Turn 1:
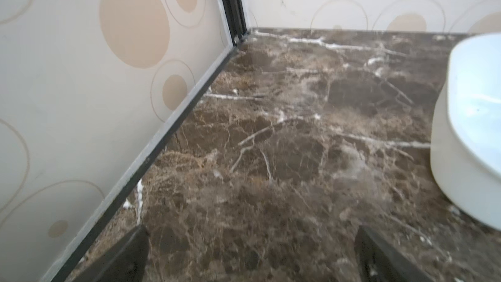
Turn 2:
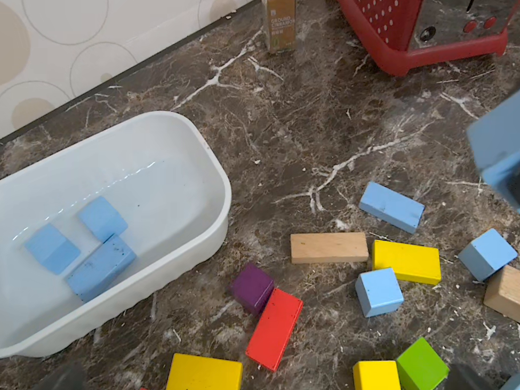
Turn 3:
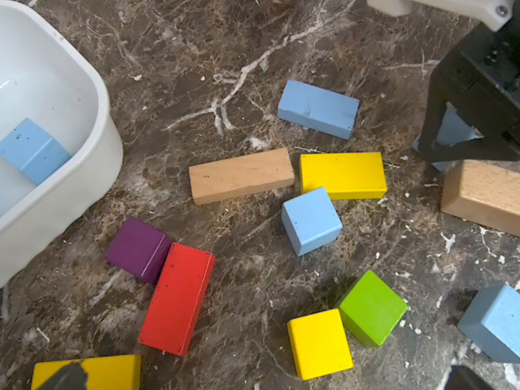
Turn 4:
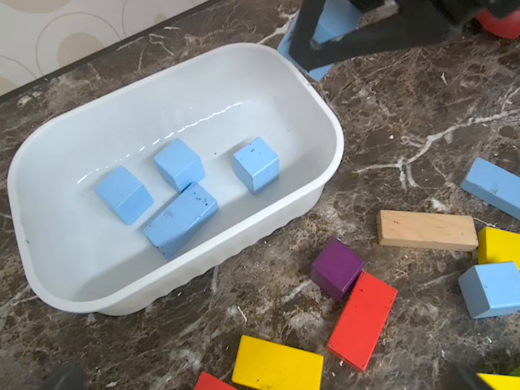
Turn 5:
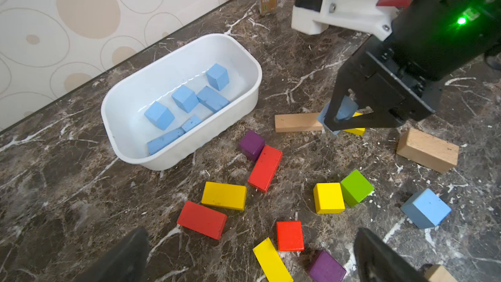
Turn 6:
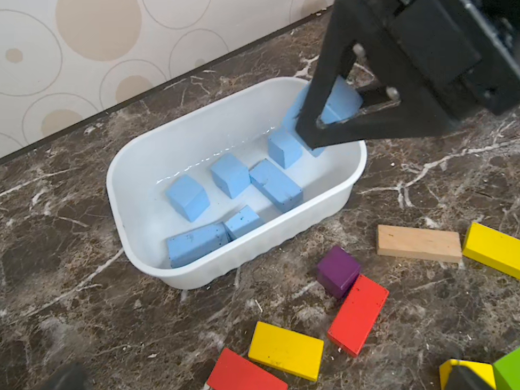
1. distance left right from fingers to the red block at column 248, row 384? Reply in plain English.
0.014 meters left, approximately.
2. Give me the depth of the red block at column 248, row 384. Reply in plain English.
0.288 meters, roughly.
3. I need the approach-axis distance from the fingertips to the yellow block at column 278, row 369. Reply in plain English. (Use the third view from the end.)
Something like 0.102 meters.
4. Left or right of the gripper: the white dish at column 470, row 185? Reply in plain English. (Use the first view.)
Right, no doubt.
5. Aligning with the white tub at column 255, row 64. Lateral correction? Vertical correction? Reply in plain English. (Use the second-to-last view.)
Approximately 0.006 meters right and 0.011 meters up.
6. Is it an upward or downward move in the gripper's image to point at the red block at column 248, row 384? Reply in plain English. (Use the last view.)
The answer is down.
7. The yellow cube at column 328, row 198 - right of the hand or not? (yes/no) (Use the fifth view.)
Yes
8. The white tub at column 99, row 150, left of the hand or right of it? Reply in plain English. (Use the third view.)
Confirmed: left.
